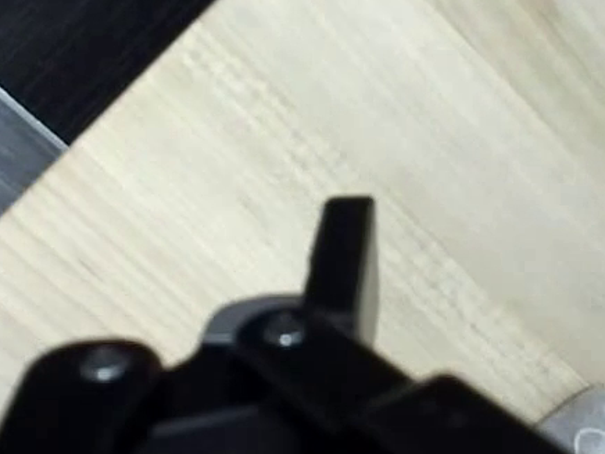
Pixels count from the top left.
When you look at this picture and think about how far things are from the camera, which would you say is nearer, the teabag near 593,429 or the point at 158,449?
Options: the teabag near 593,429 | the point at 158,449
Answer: the point at 158,449
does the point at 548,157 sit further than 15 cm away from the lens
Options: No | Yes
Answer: Yes
